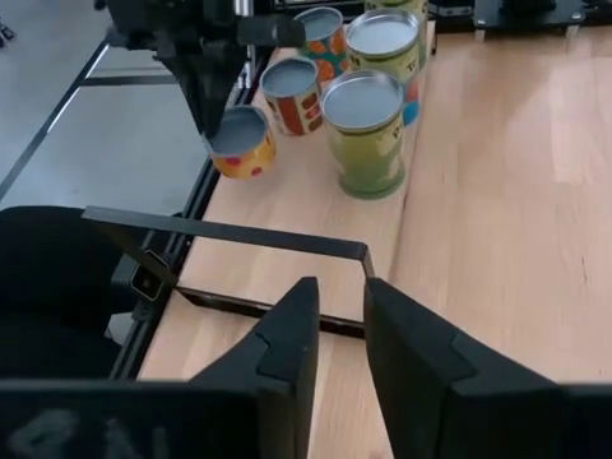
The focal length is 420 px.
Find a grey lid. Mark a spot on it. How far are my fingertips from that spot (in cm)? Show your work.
Where the fingertips would meet: at (344, 300), depth ~ 10.9 cm
Grey lid: at (362, 97), depth ~ 33.7 cm
Ahead = object depth - fingertip depth = 33.7 - 10.9 = 22.8 cm
Right of the fingertips ~ 3.7 cm
Down from the fingertips ~ -12.5 cm
Total distance = sqrt(ahead**2 + right**2 + down**2) = sqrt(22.8**2 + 3.7**2 + (-12.5)**2) = 26.3 cm
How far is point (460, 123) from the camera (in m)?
0.478
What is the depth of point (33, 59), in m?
2.353
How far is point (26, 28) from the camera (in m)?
2.577
